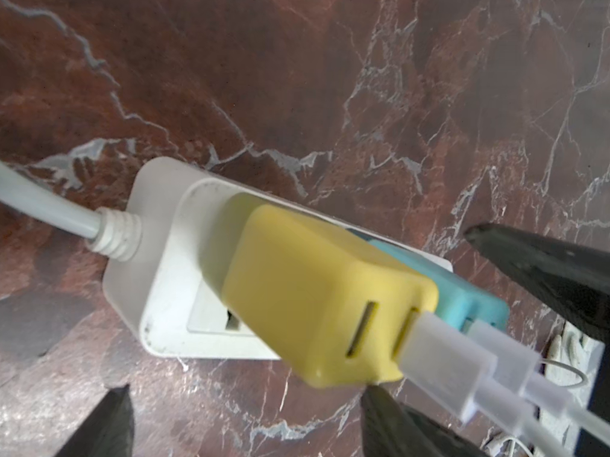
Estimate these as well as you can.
> If the teal charger block located at (467, 304) tows the yellow charger located at (330, 298) behind it, which way is the pair heading in the image, left or right?
right
> Suppose someone exchanges the positions of the teal charger block located at (467, 304) and the yellow charger located at (330, 298); where would the yellow charger located at (330, 298) sit relative to the teal charger block located at (467, 304) in the photo, left or right?
right
